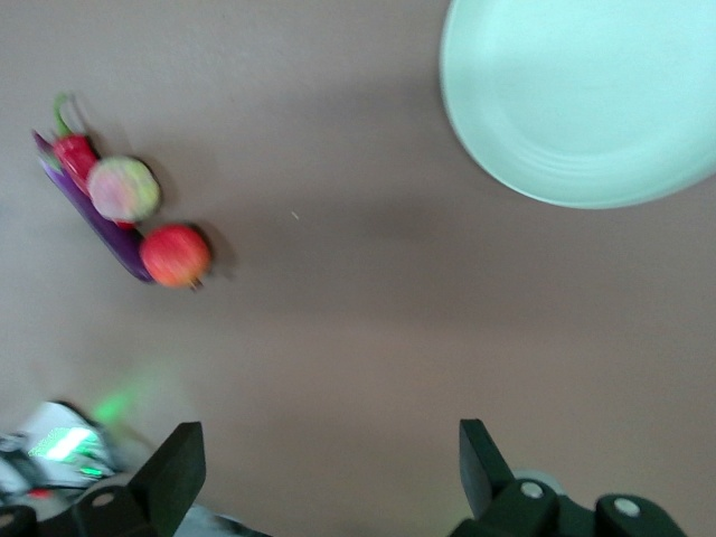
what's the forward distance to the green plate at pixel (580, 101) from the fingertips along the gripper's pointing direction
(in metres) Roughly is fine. I'd say 0.19 metres.
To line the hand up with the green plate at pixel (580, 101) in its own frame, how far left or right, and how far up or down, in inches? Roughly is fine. Move 7 inches to the right and 7 inches up.
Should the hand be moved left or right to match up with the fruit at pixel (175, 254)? Looks like left.
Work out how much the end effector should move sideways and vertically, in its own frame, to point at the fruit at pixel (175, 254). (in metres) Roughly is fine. The sideways and vertical offset from the gripper's axis to the fruit at pixel (175, 254) is 0.21 metres to the left and 0.04 metres up.
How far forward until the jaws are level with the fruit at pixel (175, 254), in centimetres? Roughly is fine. Looks like 37 centimetres.
